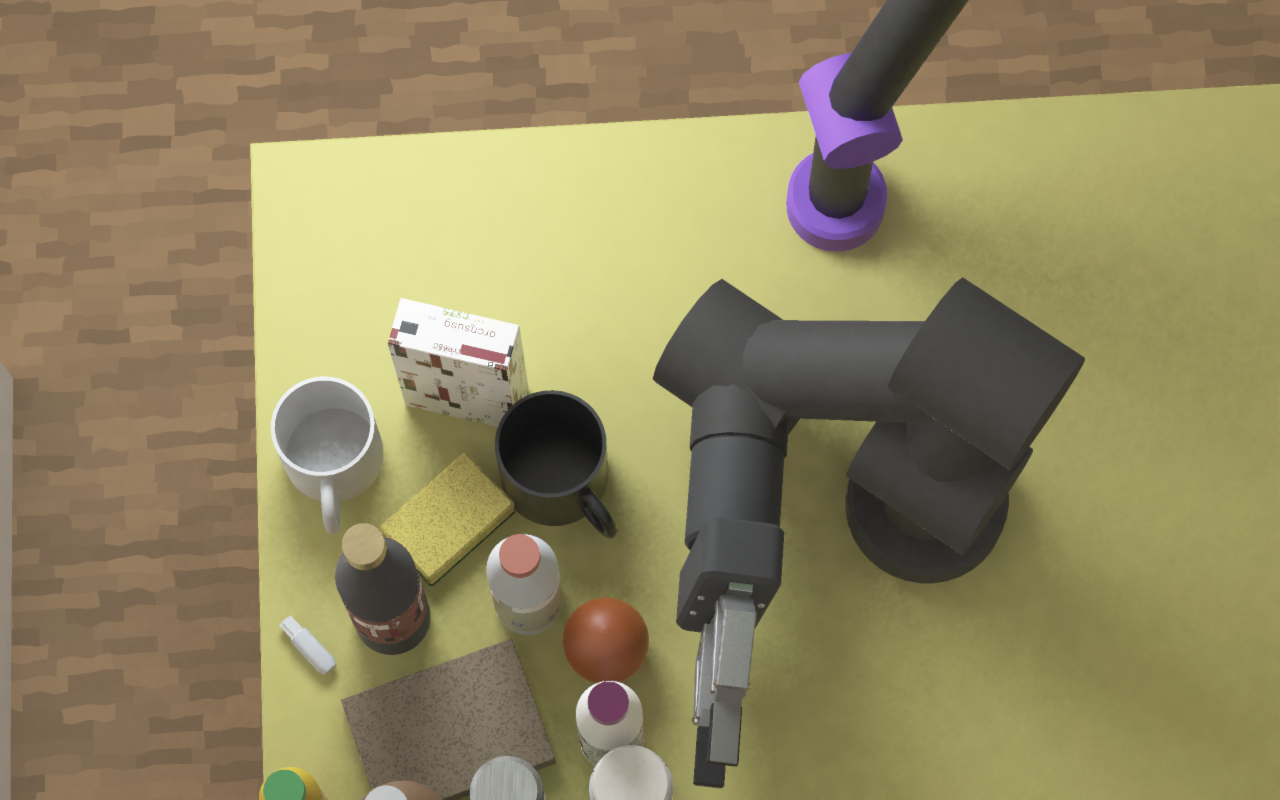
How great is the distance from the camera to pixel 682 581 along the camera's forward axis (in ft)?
7.01

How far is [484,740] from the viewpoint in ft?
7.11

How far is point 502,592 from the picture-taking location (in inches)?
83.06

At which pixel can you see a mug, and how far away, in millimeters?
[555,460], 2252 millimeters

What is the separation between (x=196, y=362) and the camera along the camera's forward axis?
9.581 feet

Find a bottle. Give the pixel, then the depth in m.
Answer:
(381, 591), 2.055 m

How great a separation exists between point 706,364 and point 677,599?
0.20m

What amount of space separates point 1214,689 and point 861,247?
0.45 metres

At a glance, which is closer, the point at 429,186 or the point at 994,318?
the point at 994,318

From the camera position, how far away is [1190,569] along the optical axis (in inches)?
87.62

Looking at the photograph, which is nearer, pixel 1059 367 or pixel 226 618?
pixel 1059 367

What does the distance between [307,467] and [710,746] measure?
436 mm

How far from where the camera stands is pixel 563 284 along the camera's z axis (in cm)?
230.0

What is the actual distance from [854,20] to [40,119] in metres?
0.87

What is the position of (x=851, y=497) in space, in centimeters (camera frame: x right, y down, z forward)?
(16.5, 7.6, 221.0)

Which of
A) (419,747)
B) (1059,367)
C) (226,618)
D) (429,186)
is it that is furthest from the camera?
(226,618)

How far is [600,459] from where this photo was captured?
7.109 ft

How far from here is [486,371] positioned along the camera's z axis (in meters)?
2.13

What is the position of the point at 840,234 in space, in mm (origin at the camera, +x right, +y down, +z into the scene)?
(161, -133, 2275)
